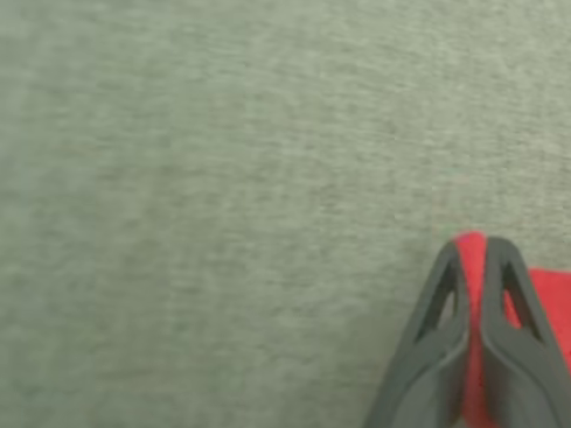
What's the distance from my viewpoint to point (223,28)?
12.0 centimeters.
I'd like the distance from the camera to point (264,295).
10.1 centimeters.
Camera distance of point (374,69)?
11.9 centimeters.
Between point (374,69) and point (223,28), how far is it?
3.0 centimeters.
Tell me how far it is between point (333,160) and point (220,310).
3.4 centimeters.
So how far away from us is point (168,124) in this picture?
11.1 centimeters.
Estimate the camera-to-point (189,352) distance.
9.7 centimeters.
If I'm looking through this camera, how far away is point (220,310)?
10.0 centimeters.
